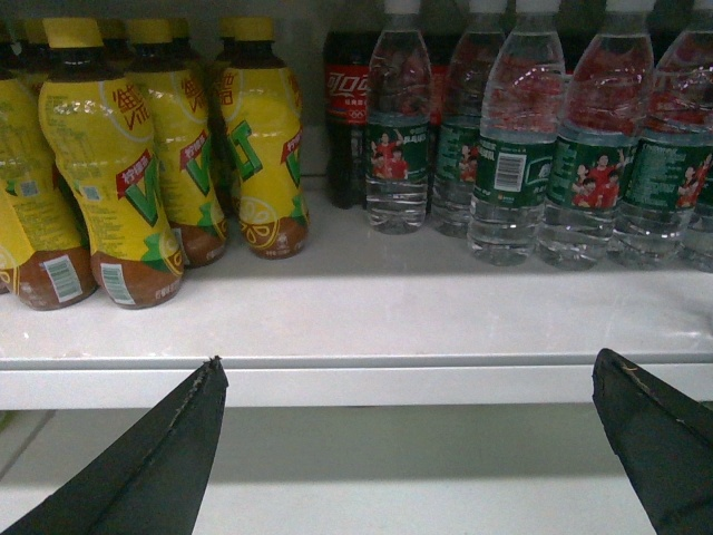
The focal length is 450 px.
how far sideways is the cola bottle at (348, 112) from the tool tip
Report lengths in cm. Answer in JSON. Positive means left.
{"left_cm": 2.4}
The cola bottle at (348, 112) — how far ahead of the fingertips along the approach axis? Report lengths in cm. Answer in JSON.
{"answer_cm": 42.3}
